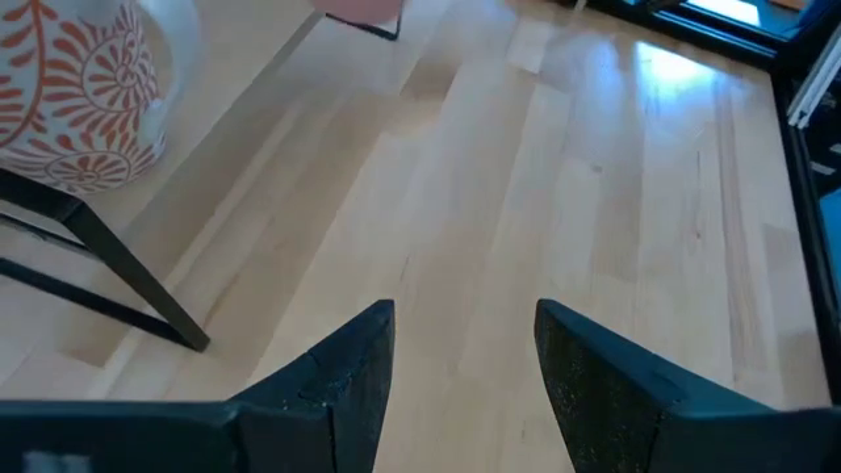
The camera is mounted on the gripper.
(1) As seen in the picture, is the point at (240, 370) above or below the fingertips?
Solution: below
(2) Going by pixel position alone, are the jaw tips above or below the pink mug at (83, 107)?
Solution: below
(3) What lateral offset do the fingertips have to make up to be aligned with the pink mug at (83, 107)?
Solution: 5.3 in left
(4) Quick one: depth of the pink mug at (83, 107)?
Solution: 6.1 in
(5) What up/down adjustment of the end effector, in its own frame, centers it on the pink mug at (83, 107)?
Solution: 1.9 in up
